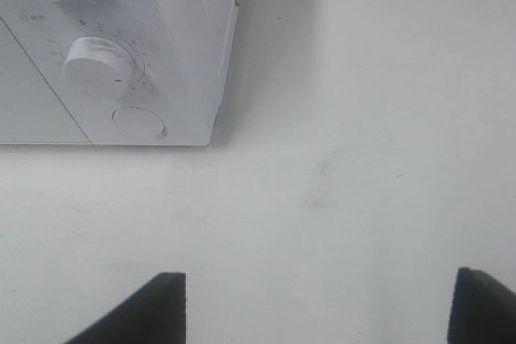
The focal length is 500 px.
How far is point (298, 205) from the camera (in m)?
0.371
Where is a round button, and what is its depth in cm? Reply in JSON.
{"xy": [97, 67], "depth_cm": 28.9}
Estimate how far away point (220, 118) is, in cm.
41.8
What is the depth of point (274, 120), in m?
0.415
